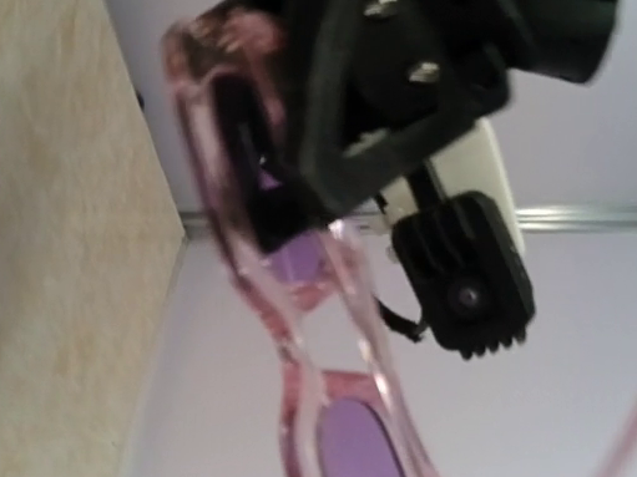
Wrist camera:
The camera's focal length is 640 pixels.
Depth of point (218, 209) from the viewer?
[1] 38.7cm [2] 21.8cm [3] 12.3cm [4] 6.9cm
[3] 12.3cm
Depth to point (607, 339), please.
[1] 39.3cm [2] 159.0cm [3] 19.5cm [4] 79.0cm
[4] 79.0cm
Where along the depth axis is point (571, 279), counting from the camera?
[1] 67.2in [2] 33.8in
[2] 33.8in
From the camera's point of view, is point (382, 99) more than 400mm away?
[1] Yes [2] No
[2] No
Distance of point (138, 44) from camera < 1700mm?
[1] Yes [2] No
[1] Yes
